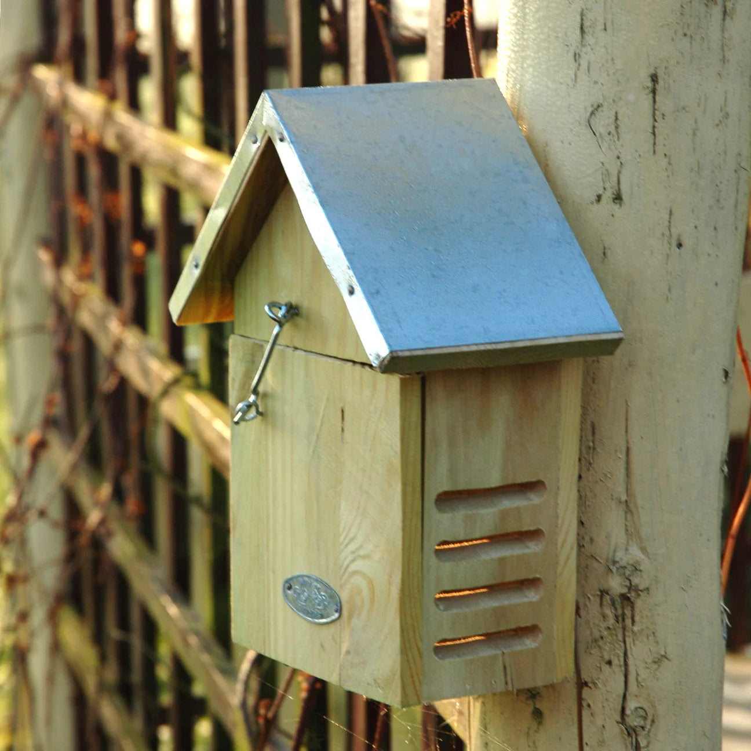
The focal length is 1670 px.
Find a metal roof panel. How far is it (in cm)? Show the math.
Pixel: (436, 223)
Edges: (268, 91), (604, 353)
Span in the image = sqrt((604 - 268)^2 + (353 - 91)^2) = 426 px
Real span ≈ 14.1 cm
Depth = focal length * real span / span in the image = 1670 * 14.1 / 426 = 55.3 cm
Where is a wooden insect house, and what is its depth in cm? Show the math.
Pixel: (400, 391)
Edges: (372, 89), (426, 697)
Span in the image = sqrt((426 - 372)^2 + (697 - 89)^2) = 610 px
Real span ≈ 21.0 cm
Depth = focal length * real span / span in the image = 1670 * 21.0 / 610 = 57.5 cm
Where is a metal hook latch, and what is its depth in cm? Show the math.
Pixel: (251, 401)
Edges: (238, 423), (288, 302)
Span in the image = sqrt((288 - 238)^2 + (423 - 302)^2) = 131 px
Real span ≈ 4.7 cm
Depth = focal length * real span / span in the image = 1670 * 4.7 / 131 = 59.9 cm
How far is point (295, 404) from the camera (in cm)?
60.4
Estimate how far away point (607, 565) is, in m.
0.585
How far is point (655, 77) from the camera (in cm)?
56.1
